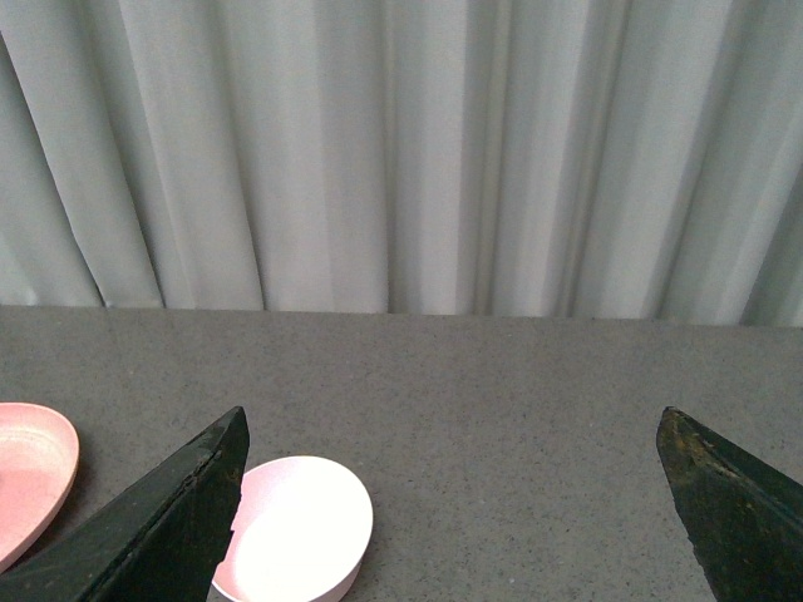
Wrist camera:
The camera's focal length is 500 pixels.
is the bowl at (301,527) more right than the gripper fingers
Reply YES or NO. NO
How much higher or lower than the tool line is the bowl at (301,527), as seen by the wrist camera? Roughly is fine. Answer in a sentence. The bowl at (301,527) is 29 centimetres down.
Tell me whether the jaws would still fall short of the bowl at (301,527) once pushed 10 centimetres along their axis. Reply YES or NO. YES
